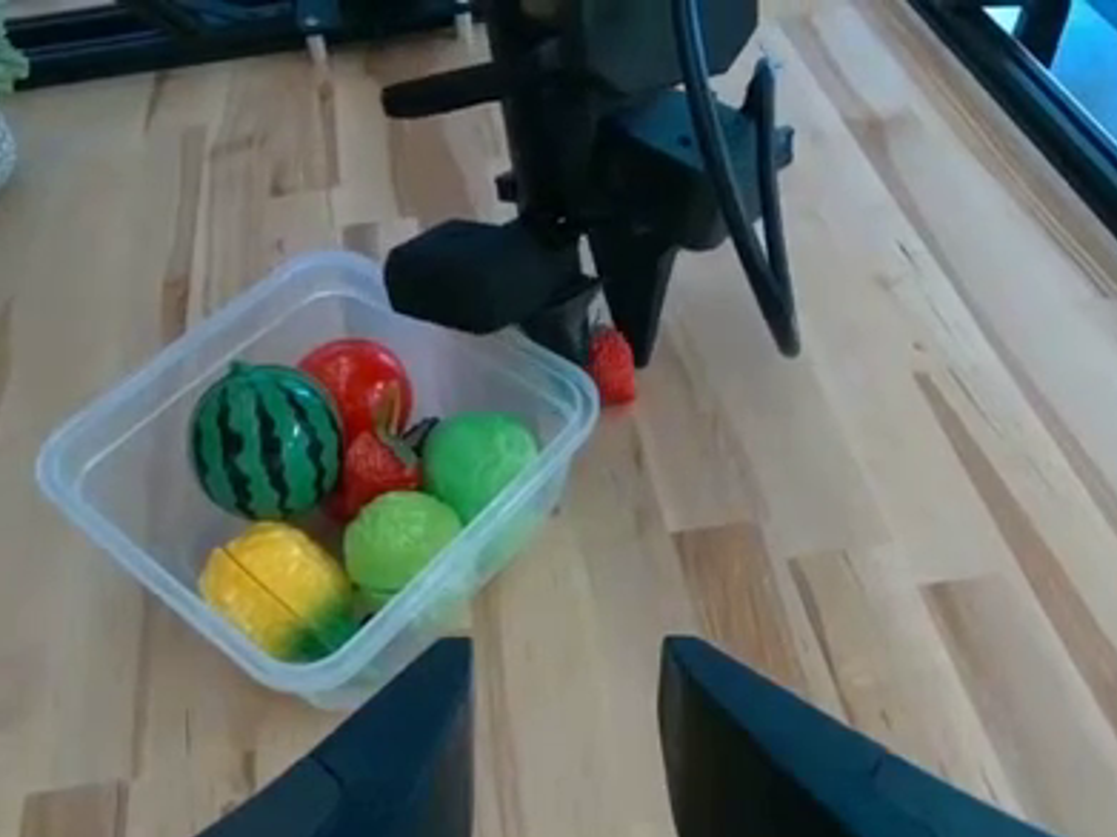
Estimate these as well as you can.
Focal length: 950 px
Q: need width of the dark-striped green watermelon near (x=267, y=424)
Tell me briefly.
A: Somewhere near 0.059 metres.
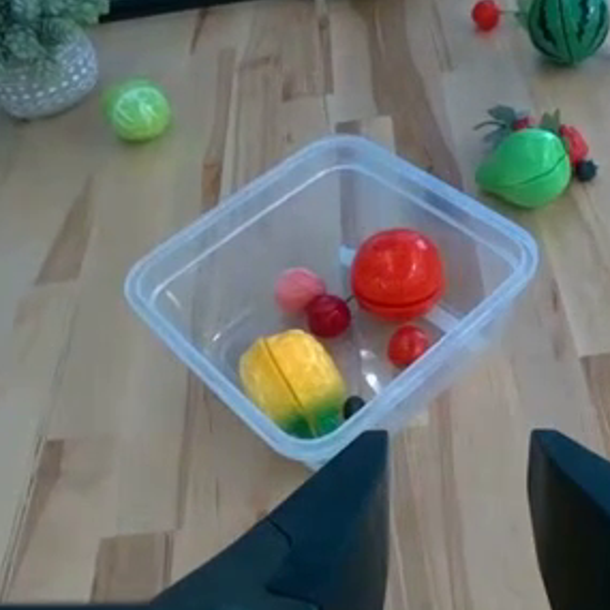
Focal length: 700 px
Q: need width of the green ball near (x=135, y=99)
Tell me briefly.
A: Somewhere near 0.046 metres.
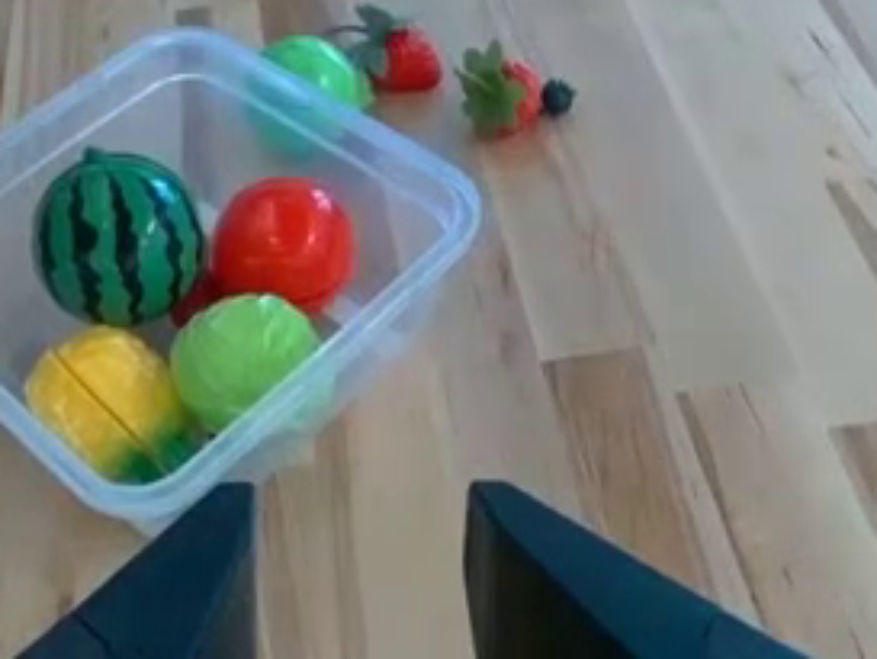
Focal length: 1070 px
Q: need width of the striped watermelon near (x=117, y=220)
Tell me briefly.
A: Somewhere near 0.059 metres.
